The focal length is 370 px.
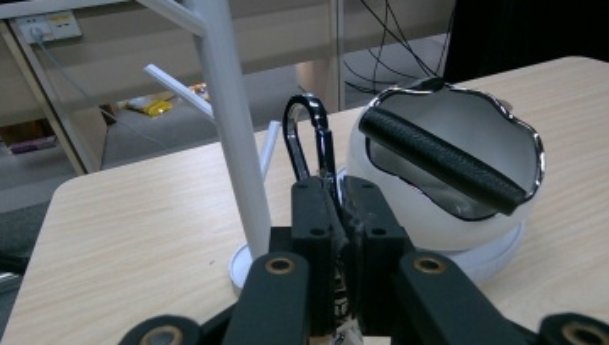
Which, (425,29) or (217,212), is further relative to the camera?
(425,29)

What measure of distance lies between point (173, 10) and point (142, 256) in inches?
8.93

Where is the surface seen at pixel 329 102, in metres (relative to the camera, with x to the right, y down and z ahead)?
(0.127, -0.365, 1.928)

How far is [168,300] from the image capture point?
274 mm

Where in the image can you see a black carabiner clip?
[308, 134]

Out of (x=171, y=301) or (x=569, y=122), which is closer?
(x=171, y=301)

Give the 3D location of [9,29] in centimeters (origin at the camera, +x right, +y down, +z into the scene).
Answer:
(-98.0, -47.5, 121.6)

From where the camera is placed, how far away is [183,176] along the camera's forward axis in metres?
0.41

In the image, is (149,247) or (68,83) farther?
(68,83)

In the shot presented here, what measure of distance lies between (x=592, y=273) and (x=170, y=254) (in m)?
0.33

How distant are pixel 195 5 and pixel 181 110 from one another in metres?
2.15

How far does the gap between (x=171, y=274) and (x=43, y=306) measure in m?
0.10

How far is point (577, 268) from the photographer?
274mm

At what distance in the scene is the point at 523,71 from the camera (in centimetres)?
59.8

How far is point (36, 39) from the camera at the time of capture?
125.9 centimetres

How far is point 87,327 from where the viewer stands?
25.8 cm

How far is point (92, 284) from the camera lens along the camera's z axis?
0.953 feet

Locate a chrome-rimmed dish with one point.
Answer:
(452, 224)

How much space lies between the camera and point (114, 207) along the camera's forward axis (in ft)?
1.23
